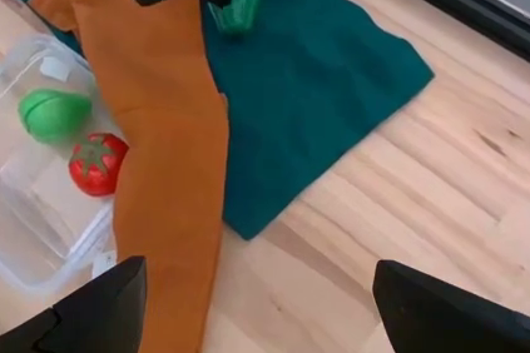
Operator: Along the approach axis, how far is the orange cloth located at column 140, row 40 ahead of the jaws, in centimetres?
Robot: 29.4 centimetres
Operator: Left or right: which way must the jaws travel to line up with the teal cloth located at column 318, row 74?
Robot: right
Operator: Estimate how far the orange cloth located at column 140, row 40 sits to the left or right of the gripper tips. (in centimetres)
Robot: 8.1 centimetres to the left
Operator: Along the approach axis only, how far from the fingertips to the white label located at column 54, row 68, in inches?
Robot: 13.5 inches
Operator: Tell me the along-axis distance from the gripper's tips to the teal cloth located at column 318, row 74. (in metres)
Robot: 0.295 metres
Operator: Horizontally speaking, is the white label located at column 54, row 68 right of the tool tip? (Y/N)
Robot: N
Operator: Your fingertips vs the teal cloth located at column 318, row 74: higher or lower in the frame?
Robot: lower
